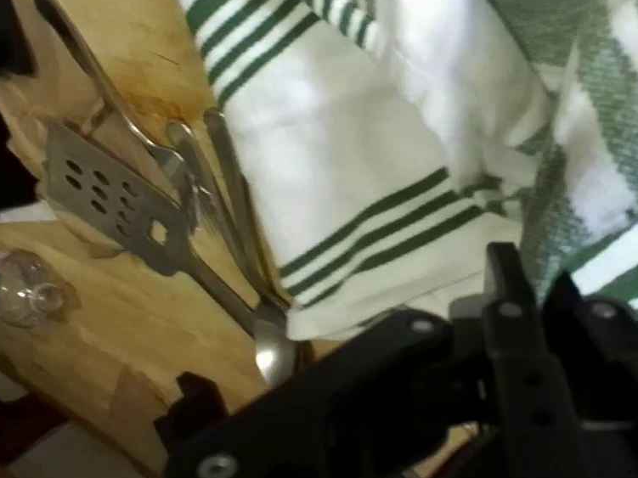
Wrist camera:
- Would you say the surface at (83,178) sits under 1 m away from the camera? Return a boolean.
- True
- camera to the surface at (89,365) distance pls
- About 0.757 m.
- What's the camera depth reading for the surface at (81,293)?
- About 0.664 m.
